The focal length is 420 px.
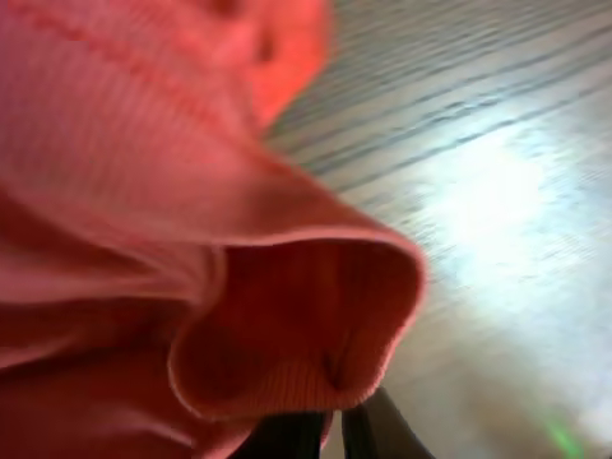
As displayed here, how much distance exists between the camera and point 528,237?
18.0 centimetres

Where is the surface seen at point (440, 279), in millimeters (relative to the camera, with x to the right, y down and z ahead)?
(59, 22, 177)

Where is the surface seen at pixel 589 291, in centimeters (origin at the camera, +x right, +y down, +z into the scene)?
(14.9, 3.2, 20.7)

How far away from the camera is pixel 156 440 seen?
15.5cm

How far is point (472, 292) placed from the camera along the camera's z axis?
0.610 ft

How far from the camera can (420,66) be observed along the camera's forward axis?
0.441 feet

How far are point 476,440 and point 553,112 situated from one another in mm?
193

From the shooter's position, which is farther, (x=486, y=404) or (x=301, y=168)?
(x=486, y=404)

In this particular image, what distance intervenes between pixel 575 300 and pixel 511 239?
0.218ft

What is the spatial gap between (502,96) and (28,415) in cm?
20.3

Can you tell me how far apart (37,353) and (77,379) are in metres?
0.016

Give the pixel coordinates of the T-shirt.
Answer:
(117,191)

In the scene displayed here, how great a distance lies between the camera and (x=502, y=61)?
14.0cm

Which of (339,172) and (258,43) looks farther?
(339,172)

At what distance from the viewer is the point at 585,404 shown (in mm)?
257

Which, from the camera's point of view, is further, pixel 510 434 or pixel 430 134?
pixel 510 434

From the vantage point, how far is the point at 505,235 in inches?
6.91

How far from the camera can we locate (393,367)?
0.638ft
